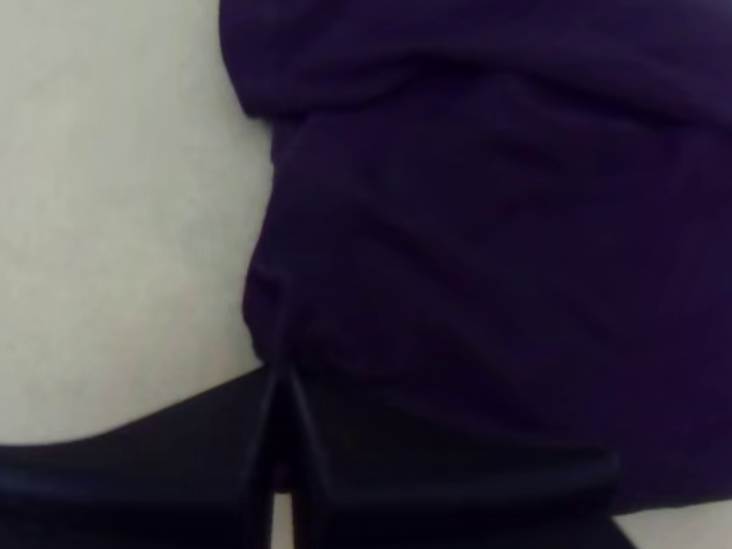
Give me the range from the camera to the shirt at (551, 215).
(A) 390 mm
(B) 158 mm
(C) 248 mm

(B)

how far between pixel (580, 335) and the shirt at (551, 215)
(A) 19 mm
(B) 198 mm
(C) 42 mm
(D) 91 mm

(C)

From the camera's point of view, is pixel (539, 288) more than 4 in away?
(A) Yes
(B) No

(A)

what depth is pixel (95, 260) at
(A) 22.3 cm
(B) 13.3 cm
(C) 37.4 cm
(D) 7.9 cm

(B)

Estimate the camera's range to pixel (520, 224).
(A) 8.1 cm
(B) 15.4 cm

(B)

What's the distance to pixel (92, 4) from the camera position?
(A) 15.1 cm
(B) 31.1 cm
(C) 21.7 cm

(A)

